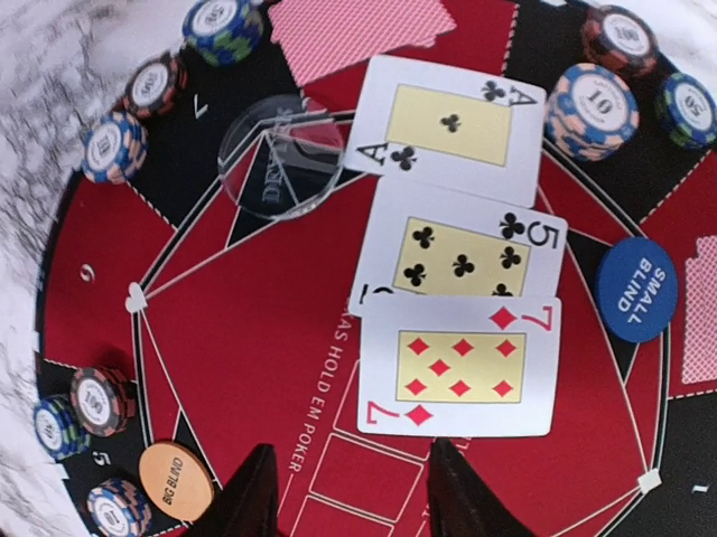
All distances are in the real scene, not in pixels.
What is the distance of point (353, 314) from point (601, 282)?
113 mm

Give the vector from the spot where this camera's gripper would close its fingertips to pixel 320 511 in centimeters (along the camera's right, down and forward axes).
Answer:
(-1.5, 6.9, 6.9)

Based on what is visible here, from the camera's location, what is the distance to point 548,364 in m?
0.151

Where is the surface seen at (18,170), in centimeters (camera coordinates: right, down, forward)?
(-26.1, -7.5, 22.1)

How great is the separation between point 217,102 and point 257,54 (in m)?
0.034

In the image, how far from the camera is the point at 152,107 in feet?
0.602

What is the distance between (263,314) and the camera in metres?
0.175

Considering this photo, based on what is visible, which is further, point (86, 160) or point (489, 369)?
point (86, 160)

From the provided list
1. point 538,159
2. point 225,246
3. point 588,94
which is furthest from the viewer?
point 225,246

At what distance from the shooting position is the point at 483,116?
0.164 meters

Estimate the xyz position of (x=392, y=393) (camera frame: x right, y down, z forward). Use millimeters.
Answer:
(19, 56, 162)

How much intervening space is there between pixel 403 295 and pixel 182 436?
0.448 ft

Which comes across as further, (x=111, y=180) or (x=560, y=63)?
(x=111, y=180)

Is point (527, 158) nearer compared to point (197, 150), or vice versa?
point (527, 158)

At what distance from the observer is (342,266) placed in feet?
0.558

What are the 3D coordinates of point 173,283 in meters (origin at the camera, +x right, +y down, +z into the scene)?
(-0.090, 0.009, 0.184)

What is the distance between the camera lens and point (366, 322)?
166 mm

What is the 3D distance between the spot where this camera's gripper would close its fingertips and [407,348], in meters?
0.075

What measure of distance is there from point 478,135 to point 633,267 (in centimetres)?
9.5

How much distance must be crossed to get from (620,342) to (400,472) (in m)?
0.118

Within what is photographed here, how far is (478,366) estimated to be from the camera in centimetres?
15.7

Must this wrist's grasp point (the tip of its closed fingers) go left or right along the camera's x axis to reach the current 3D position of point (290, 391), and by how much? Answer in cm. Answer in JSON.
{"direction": "left", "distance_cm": 2.8}

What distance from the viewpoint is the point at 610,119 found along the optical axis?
0.132 metres

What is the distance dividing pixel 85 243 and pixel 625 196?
0.296 meters

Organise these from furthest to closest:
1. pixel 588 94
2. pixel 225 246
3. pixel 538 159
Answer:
pixel 225 246
pixel 538 159
pixel 588 94

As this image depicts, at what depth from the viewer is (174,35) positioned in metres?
0.201

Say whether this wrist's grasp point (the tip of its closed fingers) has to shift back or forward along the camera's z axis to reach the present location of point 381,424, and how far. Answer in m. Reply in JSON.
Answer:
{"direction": "forward", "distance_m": 0.068}
